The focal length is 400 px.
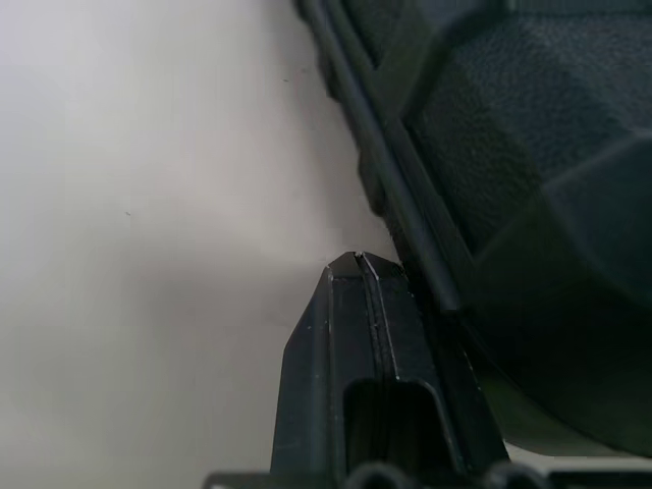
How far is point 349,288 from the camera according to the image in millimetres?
70

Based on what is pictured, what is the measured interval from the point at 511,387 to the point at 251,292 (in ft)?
0.186

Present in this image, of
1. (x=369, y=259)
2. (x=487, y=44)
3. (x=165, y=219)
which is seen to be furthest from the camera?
(x=165, y=219)

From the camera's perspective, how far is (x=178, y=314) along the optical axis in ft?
0.297

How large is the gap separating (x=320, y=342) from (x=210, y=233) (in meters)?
0.049

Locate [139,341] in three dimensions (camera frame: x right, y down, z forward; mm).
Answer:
(-40, 21, 87)

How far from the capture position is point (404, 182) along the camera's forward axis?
0.074 meters

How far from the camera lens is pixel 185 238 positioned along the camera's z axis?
98 millimetres

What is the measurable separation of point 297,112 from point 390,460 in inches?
3.58

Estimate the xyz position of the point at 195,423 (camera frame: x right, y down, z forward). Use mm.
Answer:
(-26, 35, 80)

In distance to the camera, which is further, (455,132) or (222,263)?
(222,263)

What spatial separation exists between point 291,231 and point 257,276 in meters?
0.014

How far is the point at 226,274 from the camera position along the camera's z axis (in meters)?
0.095

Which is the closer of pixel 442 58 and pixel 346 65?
pixel 442 58

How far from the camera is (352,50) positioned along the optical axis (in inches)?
3.46

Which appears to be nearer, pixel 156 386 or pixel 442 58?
pixel 442 58

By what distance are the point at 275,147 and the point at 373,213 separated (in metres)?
0.033

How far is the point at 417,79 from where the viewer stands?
2.60 inches

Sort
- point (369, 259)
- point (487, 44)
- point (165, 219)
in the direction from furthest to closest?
point (165, 219), point (369, 259), point (487, 44)

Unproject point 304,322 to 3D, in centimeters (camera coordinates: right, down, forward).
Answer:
(-0.4, 1.3, 6.8)

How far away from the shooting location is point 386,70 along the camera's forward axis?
75 mm

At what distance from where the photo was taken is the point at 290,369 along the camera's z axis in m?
0.061

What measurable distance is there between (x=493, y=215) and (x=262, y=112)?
0.077 m
